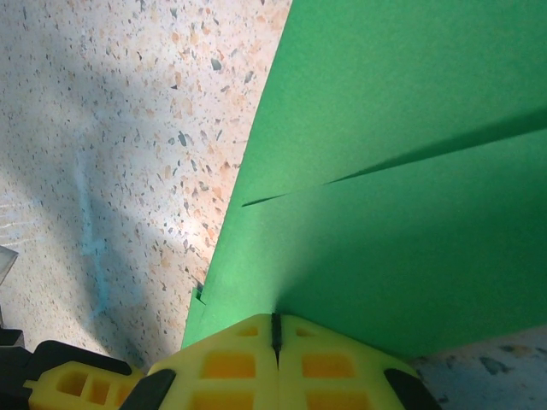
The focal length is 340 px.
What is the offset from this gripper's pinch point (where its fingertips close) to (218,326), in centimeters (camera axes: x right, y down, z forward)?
(-2.0, 0.5, 1.9)

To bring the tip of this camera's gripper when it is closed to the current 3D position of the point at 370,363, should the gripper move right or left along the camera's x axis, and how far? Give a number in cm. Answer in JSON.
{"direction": "right", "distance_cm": 1.7}

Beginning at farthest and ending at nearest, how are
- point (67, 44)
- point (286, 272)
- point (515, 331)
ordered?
point (67, 44) → point (286, 272) → point (515, 331)

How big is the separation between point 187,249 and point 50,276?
0.552ft

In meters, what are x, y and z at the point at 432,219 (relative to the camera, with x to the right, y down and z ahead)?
(0.029, 0.002, 0.062)

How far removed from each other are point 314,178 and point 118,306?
134mm

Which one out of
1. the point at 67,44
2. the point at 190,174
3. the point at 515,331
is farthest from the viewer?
the point at 67,44

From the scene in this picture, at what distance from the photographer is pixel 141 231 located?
134mm

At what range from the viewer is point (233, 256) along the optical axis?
0.327 feet

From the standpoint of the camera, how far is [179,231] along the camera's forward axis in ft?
0.384

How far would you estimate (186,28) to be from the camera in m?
0.095

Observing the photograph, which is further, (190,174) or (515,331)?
(190,174)

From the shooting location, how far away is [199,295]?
11.8 cm

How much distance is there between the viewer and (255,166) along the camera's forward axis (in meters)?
0.087

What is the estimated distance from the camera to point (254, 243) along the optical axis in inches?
3.65

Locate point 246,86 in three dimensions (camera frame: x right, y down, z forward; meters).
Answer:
(-0.007, -0.031, 0.086)

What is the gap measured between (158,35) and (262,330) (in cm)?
9.3

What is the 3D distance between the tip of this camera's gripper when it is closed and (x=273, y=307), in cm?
0.7

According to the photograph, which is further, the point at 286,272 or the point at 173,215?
the point at 173,215

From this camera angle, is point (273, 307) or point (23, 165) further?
point (23, 165)

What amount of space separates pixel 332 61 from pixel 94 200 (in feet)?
0.441

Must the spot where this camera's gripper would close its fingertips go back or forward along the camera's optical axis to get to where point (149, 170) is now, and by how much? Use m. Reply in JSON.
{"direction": "forward", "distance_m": 0.029}

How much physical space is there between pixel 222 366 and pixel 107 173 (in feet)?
0.349

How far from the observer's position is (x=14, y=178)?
0.777ft

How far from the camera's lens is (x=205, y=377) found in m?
0.064

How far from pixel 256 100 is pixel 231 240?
1.59 inches

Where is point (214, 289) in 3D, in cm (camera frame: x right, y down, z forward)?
(-2.0, 2.6, 10.9)
